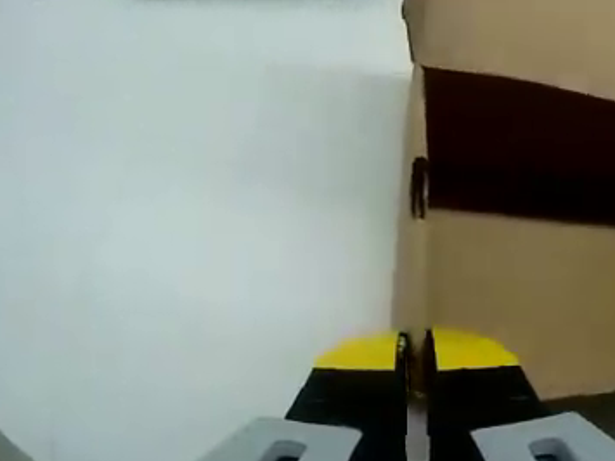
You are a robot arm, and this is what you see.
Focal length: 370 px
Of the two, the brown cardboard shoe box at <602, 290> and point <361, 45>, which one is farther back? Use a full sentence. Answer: Comparing the brown cardboard shoe box at <602, 290> with point <361, 45>, the object at greater depth is point <361, 45>.
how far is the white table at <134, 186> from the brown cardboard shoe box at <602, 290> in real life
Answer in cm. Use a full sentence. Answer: The white table at <134, 186> lies at a distance from the brown cardboard shoe box at <602, 290> of about 33.3 cm.
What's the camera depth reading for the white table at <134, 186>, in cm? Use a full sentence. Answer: The white table at <134, 186> lies at roughly 25.8 cm from the camera.
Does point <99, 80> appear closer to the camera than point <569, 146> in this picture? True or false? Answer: False.
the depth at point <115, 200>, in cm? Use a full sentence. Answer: Point <115, 200> has a depth from the camera of 25.3 cm.
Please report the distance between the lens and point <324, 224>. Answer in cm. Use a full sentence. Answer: The range from the camera to point <324, 224> is 23.2 cm.
